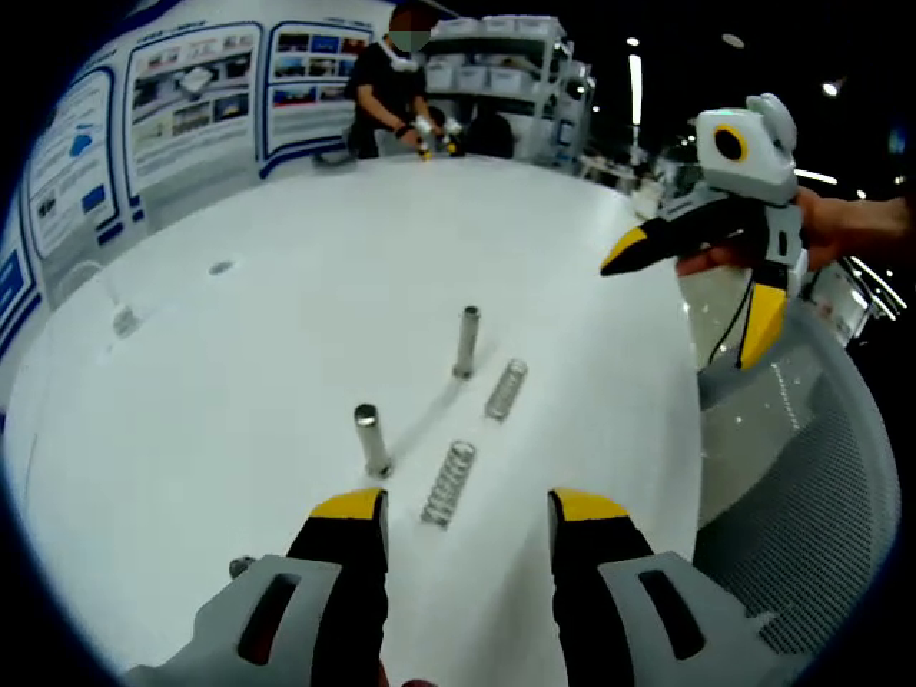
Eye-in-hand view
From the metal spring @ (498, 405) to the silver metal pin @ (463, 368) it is 1.5 in.
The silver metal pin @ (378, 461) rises 2.3 in from the tabletop.
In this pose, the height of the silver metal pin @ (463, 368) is 2.2 in.
